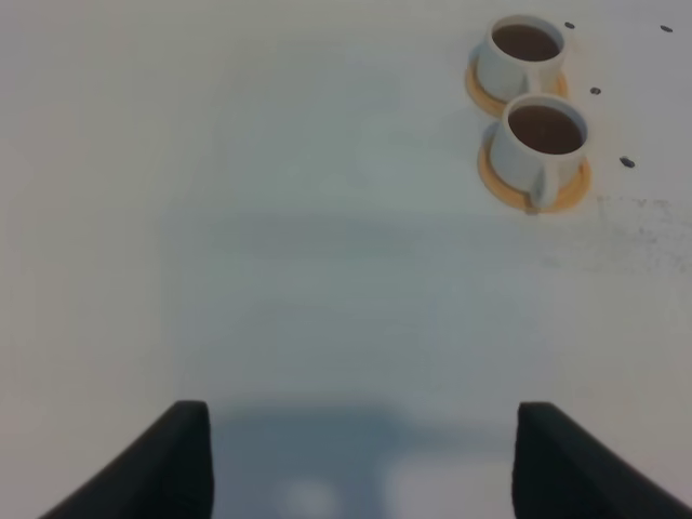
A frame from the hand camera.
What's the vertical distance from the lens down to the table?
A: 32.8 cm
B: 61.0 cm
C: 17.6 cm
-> A
